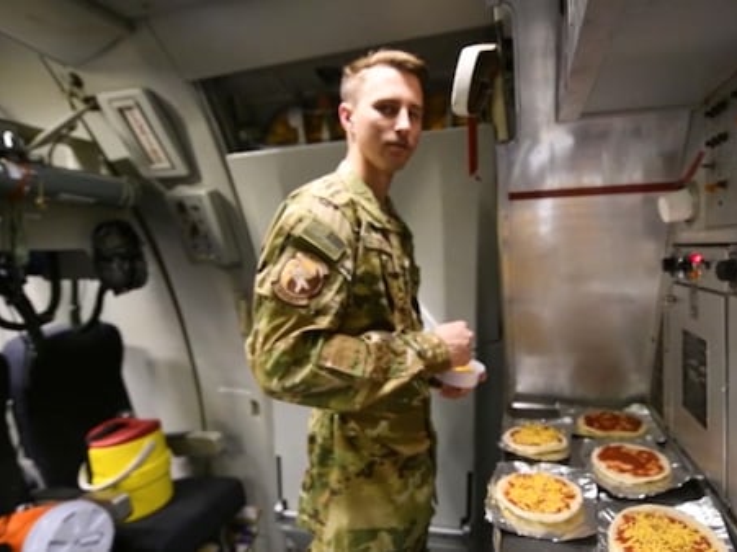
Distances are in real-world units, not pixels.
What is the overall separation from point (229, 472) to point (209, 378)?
1.60 ft

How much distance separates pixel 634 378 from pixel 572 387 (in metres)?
0.21

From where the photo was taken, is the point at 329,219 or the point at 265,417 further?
the point at 265,417

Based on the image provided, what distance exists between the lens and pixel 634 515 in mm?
932

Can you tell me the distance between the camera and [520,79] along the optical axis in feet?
4.21

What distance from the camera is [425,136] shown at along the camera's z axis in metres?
1.55

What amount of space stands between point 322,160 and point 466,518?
144 centimetres

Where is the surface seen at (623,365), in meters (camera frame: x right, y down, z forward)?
(0.89, 0.31, 1.55)

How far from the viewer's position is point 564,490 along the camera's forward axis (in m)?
1.04

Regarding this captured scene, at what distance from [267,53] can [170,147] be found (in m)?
0.57

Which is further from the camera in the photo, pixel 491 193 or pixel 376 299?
pixel 491 193

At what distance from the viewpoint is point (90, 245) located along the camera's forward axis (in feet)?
6.64

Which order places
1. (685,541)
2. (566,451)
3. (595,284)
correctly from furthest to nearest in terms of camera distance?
1. (595,284)
2. (566,451)
3. (685,541)

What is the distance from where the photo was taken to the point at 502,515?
0.99 m

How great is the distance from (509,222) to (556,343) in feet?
1.51

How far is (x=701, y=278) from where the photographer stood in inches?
44.2

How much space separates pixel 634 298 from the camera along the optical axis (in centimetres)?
148

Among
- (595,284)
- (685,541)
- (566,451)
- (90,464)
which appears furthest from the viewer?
(90,464)

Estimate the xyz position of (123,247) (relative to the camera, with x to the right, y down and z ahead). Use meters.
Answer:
(-1.08, -0.13, 2.04)

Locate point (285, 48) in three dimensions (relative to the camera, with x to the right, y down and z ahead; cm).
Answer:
(-30, -82, 165)

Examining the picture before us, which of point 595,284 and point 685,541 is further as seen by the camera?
point 595,284

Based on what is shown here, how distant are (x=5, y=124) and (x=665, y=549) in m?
2.37

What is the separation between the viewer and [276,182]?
181 cm
